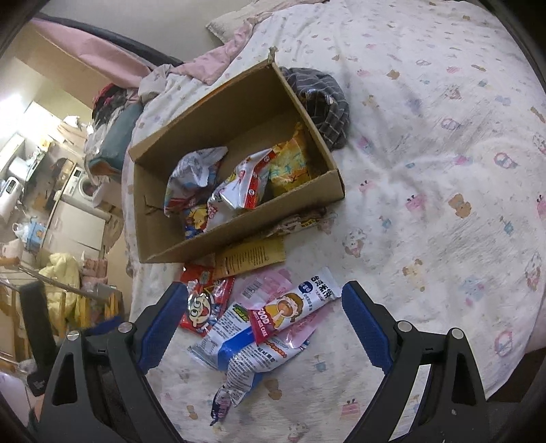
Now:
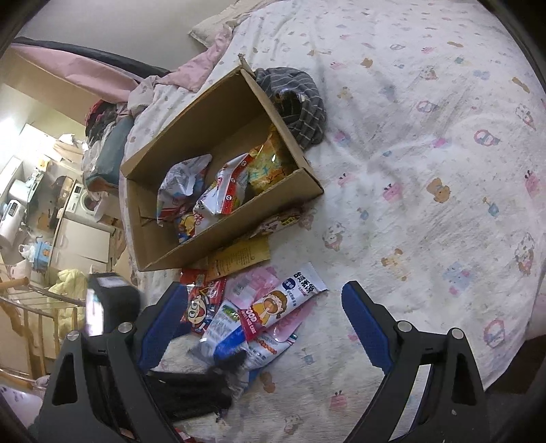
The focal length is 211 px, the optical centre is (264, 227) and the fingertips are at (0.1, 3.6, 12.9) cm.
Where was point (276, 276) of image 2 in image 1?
[289, 279]
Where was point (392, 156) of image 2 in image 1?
[416, 168]
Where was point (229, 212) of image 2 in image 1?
[252, 207]
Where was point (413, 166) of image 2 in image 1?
[436, 180]
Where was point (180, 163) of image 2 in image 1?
[194, 152]
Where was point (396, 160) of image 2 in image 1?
[419, 173]
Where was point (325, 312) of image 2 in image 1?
[341, 319]
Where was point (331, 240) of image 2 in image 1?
[351, 245]
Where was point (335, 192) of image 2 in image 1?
[356, 198]
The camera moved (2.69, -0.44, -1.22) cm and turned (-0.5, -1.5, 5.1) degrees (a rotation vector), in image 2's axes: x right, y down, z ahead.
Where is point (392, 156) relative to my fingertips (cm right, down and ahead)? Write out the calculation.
In image 1: (416, 168)
Lens distortion: too large to triangulate
Estimated depth: about 19.8 cm
Right of the camera: about 14.7 cm
Down from the camera: about -8.1 cm
Offset = (right, down, depth) - fingertips = (14.7, -8.1, 19.8) - (0.1, 3.6, 12.9) = (14.6, -11.7, 6.9) cm
Between the fingers? no
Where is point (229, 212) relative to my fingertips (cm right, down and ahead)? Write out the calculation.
In image 1: (252, 207)
Lens distortion: small
Without the rotation = (252, 207) rotated by (0.5, 1.5, -5.1) degrees = (256, 206)
Shift in x = 256 - 229 = 27 px
Pixels from centre = 256 - 264 = -8 px
Depth = (focal length * move right - pixels from centre * move ahead) / shift = (211 * 2.69 - (-8) * (-1.22)) / 27 = (567.59 - 9.76) / 27 = 557.83 / 27 = 20.7 cm
Right of the camera = (x - centre x) * depth / focal length = (229 - 264) * 20.7 / 211 = -3.4 cm
Down from the camera = (y - centre y) * depth / focal length = (212 - 227) * 20.7 / 211 = -1.5 cm
Offset = (right, down, depth) - fingertips = (-3.4, -1.5, 20.7) - (0.1, 3.6, 12.9) = (-3.5, -5.1, 7.8) cm
Between the fingers? no
